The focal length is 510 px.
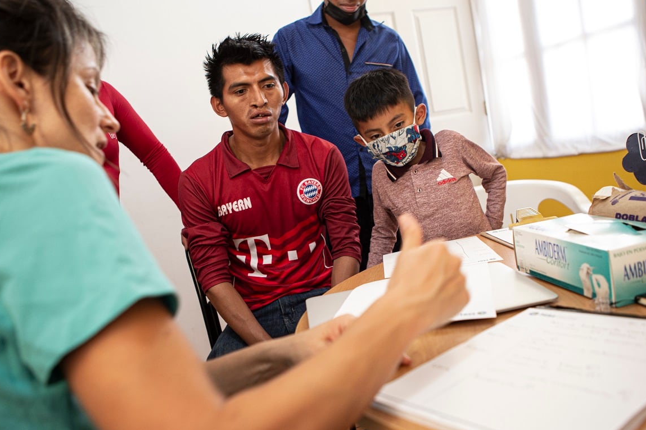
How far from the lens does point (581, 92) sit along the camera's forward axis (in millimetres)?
2800

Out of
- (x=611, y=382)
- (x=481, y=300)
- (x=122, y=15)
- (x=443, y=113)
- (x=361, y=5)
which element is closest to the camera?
(x=611, y=382)

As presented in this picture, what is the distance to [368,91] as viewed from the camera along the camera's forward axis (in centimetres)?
168

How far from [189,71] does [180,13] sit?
33 cm

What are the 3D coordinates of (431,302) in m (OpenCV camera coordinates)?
(0.11, 0.09, 0.54)

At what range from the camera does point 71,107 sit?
1.88ft

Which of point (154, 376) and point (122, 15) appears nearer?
point (154, 376)

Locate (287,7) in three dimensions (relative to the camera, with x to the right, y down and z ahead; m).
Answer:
(-0.21, -1.25, 3.10)

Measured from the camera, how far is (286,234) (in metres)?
1.65

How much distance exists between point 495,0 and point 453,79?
0.53m

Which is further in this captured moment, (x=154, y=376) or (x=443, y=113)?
(x=443, y=113)

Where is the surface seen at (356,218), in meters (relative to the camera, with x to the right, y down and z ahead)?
(0.12, 0.01, 1.90)

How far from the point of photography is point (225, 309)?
1534mm

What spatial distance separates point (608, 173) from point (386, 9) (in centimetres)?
165

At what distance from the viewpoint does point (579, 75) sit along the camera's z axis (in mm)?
2778

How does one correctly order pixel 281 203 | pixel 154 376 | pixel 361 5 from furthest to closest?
pixel 361 5, pixel 281 203, pixel 154 376

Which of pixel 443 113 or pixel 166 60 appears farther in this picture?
pixel 443 113

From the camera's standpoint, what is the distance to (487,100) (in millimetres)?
3503

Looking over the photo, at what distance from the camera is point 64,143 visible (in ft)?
1.84

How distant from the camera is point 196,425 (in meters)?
0.37

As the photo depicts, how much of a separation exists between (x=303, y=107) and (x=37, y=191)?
6.65ft

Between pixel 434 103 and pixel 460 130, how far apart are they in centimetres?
26

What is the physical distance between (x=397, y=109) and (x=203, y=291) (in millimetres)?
841
